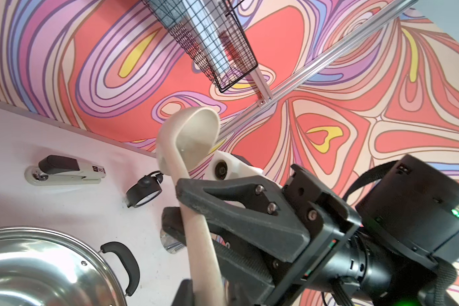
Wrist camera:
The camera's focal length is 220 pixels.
- the stapler_width: 0.06 m
- camera range to the small round dial: 0.56 m
- nearer to lens (the stapler / the cream spoon): the cream spoon
- range the cream spoon near [203, 248] to the stapler near [66, 174]: 0.44 m
